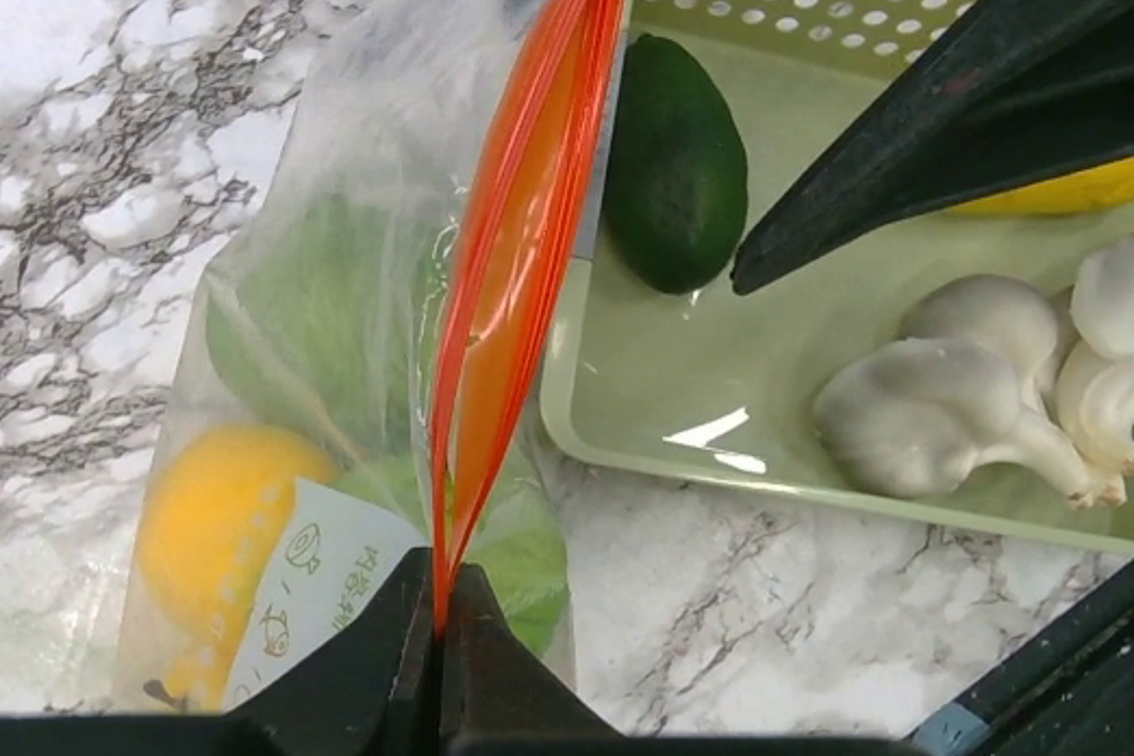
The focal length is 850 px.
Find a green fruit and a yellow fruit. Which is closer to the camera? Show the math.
Green fruit: at (676, 164), depth ≈ 31.0 cm
Yellow fruit: at (1106, 185), depth ≈ 35.2 cm
Depths: 31.0 < 35.2
Answer: green fruit
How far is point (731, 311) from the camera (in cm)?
36.4
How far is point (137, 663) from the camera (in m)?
0.32
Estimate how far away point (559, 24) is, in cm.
11.2
